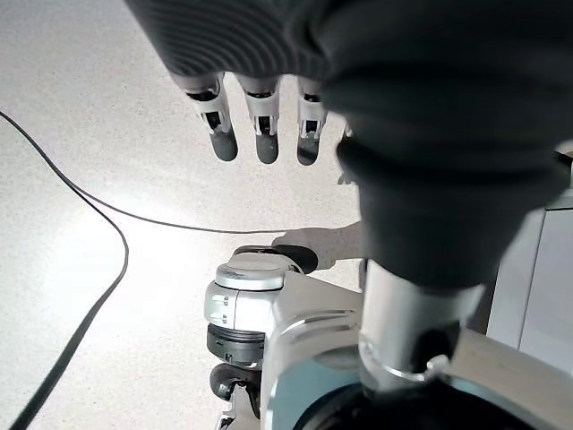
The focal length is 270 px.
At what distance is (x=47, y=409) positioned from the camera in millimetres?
595

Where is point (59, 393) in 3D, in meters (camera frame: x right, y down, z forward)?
(-0.483, 0.339, 0.596)

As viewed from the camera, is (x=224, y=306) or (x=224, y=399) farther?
(x=224, y=399)

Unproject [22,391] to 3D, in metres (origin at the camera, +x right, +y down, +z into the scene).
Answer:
(-0.558, 0.333, 0.589)

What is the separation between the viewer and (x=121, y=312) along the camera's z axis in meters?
0.60

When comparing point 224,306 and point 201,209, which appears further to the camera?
point 201,209

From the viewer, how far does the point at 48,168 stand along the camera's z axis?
0.57m

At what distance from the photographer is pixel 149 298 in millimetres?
605

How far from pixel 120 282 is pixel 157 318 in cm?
11.0

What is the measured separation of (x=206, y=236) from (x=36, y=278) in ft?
1.18

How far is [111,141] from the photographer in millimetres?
582

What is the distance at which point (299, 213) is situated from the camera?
2.098ft

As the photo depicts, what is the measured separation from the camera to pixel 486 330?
63.9cm

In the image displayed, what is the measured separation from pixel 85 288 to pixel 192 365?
28.2 cm

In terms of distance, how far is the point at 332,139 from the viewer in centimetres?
64.4

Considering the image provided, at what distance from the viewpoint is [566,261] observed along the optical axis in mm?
507

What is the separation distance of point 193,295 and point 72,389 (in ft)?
1.07

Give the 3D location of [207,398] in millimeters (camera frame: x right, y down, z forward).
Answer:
(-171, 364, 623)

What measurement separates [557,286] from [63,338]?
98.8cm

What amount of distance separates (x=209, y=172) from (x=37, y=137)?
0.35 m
